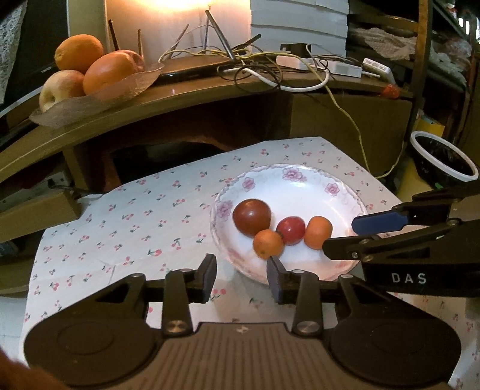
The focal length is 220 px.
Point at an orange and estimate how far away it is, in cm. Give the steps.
Position in the image: (269, 244)
Endpoints: (253, 248), (281, 239)
Size in the image = √((281 − 253)² + (248 − 239)²) = 29 px
Real size ≈ 2.9 cm
Depth = focal length × real size ÷ size in the image = 220 × 2.9 ÷ 29 = 22.0 cm
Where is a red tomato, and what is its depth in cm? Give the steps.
Position in the image: (290, 228)
Endpoints: (285, 218), (299, 241)
Size in the image = √((299 − 285)² + (241 − 218)²) = 27 px
Real size ≈ 2.9 cm
Depth = focal length × real size ÷ size in the image = 220 × 2.9 ÷ 27 = 23.6 cm
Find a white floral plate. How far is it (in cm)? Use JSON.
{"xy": [302, 191], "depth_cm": 29.6}
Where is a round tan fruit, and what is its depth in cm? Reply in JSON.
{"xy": [67, 87], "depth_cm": 20.4}
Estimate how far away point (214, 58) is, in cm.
41.7
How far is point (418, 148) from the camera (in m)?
0.44
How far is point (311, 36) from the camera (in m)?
0.57
